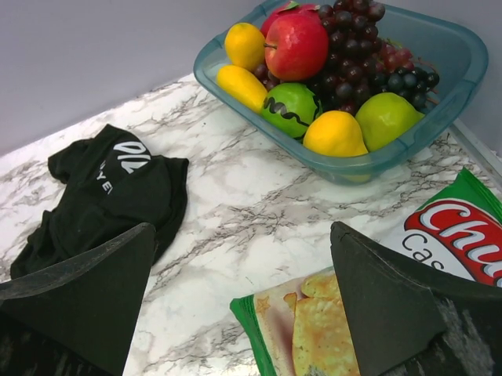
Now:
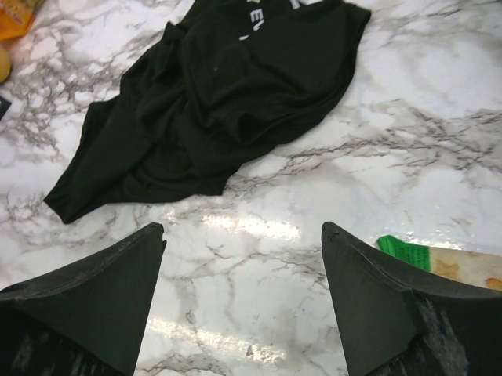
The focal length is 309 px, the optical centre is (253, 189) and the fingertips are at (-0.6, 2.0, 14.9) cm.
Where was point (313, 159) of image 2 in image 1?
[175, 268]
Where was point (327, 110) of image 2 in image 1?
[175, 229]
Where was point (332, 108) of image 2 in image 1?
[179, 226]
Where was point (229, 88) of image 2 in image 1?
[91, 240]
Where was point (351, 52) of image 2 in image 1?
[180, 186]
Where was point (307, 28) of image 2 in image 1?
[141, 182]
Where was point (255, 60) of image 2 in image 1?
[108, 214]
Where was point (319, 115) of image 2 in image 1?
[169, 235]
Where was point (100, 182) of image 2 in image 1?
out of view
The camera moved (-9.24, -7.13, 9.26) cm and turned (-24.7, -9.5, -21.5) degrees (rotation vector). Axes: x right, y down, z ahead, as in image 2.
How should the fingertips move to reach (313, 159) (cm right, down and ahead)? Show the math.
Match in image 1: (175, 268)
Lens distortion: small
With the camera's turn undone = (175, 268) rotated by (24.7, 9.5, 21.5) degrees = (229, 111)
Parallax in x = 229 − 313 = -84 px
Pixels from centre = 229 − 253 = -24 px
Depth = (focal length × move right − pixels from centre × move ahead) ÷ parallax = (309 × (-9.24) − (-24) × 9.26) ÷ (-84) = (-2855.16 − (-222.24)) ÷ (-84) = -2632.92 ÷ (-84) = 31.3 cm
Right of the camera = (x − centre x) × depth ÷ focal length = (313 − 253) × 31.3 ÷ 309 = 6.1 cm
Down from the camera = (y − centre y) × depth ÷ focal length = (159 − 189) × 31.3 ÷ 309 = -3.0 cm
From the fingertips = (right, down, depth) − fingertips = (6.1, -3.0, 31.3) − (-0.6, 2.0, 14.9) = (6.7, -5.0, 16.4) cm
Would the fingertips close on that exact spot? no
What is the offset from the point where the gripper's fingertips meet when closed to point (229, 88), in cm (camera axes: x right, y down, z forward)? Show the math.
Match in image 1: (91, 240)
Lens distortion: small
With the camera's turn undone = (91, 240) rotated by (24.7, 9.5, 21.5) degrees = (161, 54)
Parallax in x = 161 − 229 = -68 px
Pixels from centre = 161 − 253 = -92 px
Depth = (focal length × move right − pixels from centre × move ahead) ÷ parallax = (309 × (-9.24) − (-92) × 9.26) ÷ (-68) = (-2855.16 − (-851.92)) ÷ (-68) = -2003.24 ÷ (-68) = 29.5 cm
Right of the camera = (x − centre x) × depth ÷ focal length = (229 − 253) × 29.5 ÷ 309 = -2.3 cm
Down from the camera = (y − centre y) × depth ÷ focal length = (88 − 189) × 29.5 ÷ 309 = -9.6 cm
From the fingertips = (right, down, depth) − fingertips = (-2.3, -9.6, 29.5) − (-0.6, 2.0, 14.9) = (-1.7, -11.6, 14.6) cm
Would the fingertips close on that exact spot? no
